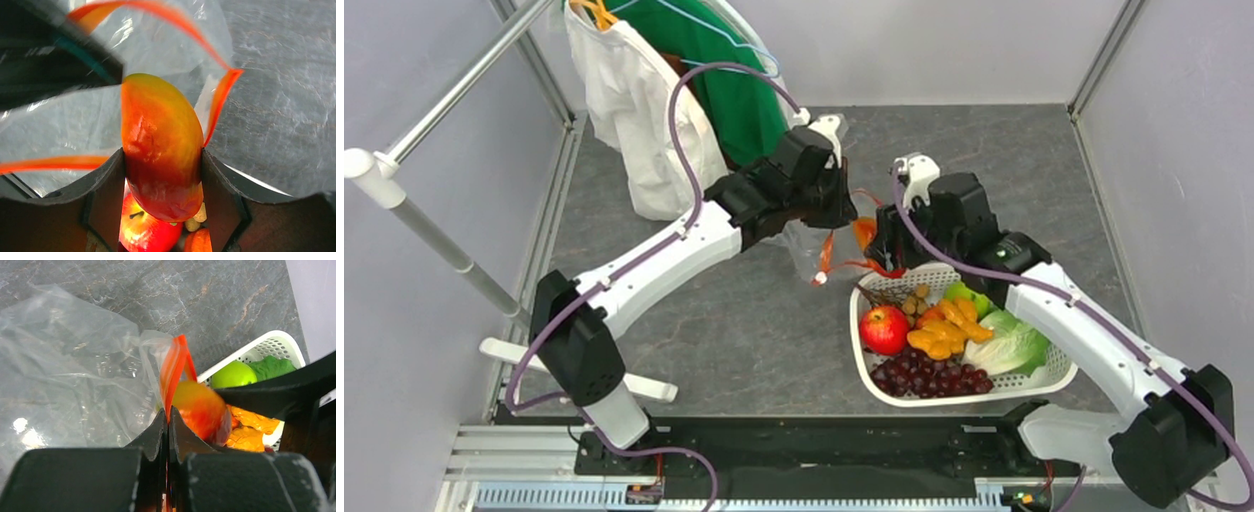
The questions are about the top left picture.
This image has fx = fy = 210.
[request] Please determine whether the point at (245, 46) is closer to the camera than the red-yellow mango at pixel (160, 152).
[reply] no
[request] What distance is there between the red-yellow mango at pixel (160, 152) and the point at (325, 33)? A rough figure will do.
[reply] I get 32 centimeters.
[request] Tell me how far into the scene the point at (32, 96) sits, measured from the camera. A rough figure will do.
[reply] I'd estimate 9 centimeters.
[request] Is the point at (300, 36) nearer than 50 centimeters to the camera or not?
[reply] yes
